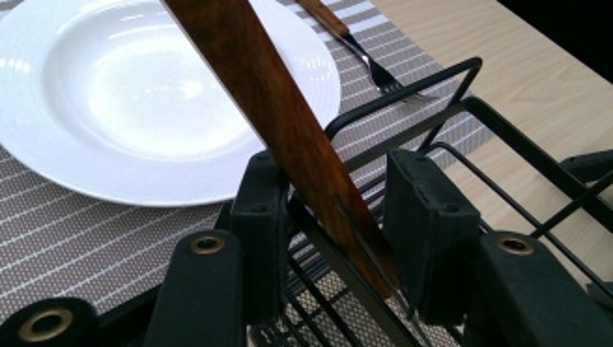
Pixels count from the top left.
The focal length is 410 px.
Given 10 centimetres, is pixel (x=524, y=267) nearer the camera than that?

Yes.

Which one is more distant from the lens: pixel (x=527, y=202) or pixel (x=199, y=258)? Reply in plain English.

Between pixel (x=527, y=202) and pixel (x=199, y=258), the object deeper in the scene is pixel (x=527, y=202).

For this image, determine the depth of the handle at (x=236, y=51). Answer in centimeters. A rough figure will do. Reply in plain English.

The handle at (x=236, y=51) lies at roughly 7 centimetres from the camera.

